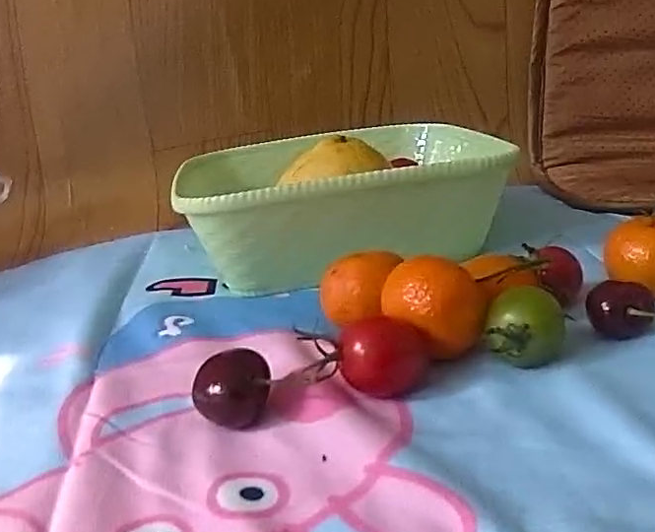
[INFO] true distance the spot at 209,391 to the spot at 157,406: 3.5 centimeters
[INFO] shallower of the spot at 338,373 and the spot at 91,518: the spot at 91,518
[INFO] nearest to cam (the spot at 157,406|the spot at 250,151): the spot at 157,406
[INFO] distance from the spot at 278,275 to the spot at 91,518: 16.5 centimeters
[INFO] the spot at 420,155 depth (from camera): 46.9 centimeters
